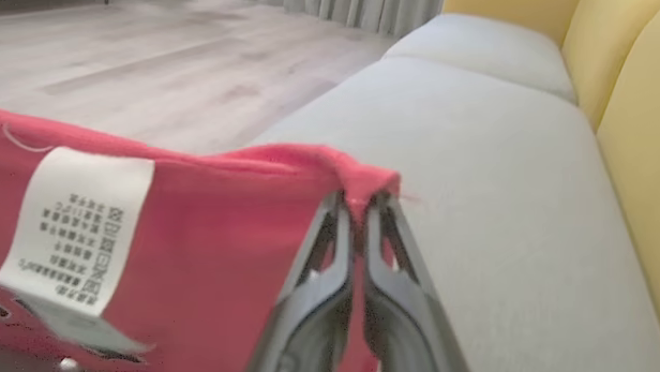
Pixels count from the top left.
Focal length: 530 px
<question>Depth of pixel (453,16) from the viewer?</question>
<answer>Maybe 2145 mm.</answer>
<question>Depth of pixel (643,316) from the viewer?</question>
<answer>Maybe 515 mm.</answer>
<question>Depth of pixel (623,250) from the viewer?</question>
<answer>Maybe 628 mm.</answer>
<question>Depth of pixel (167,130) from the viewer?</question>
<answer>Maybe 1529 mm.</answer>
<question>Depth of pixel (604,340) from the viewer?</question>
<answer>Maybe 467 mm.</answer>
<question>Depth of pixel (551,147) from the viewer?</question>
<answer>Maybe 884 mm.</answer>
